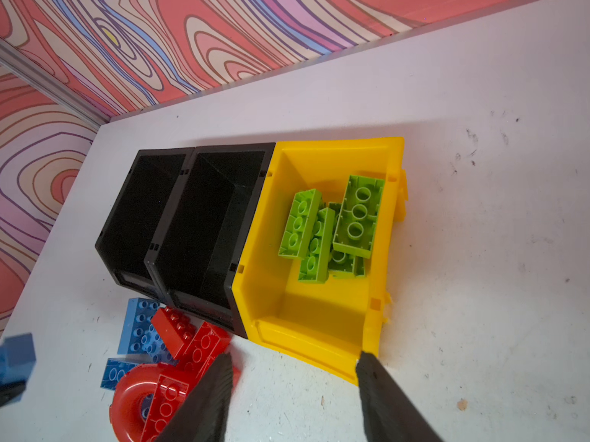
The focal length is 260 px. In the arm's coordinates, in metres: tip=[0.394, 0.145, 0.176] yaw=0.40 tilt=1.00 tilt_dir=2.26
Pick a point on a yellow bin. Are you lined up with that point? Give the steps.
Yellow bin: pixel (319, 323)
Where the gripper would land if lowered straight down: (371, 366)
Gap right in the image ~ -0.045 m
Gap up in the image ~ 0.035 m
Image right, in the arm's axes = (cos(yaw), sin(yaw)) = (cos(0.40), sin(0.40)) = (0.921, 0.389)
Image up, in the arm's axes = (-sin(yaw), cos(yaw)) = (-0.389, 0.921)
Move = gap right * image right + gap up * image up = -0.045 * (0.921, 0.389) + 0.035 * (-0.389, 0.921) = (-0.055, 0.015) m
New position = tip + move = (0.394, 0.145) + (-0.055, 0.015) = (0.339, 0.160) m
Length of the move = sqrt((-0.055)**2 + 0.015**2) = 0.057 m
Lined up (within 0.02 m)? 0.057 >= 0.02, so no
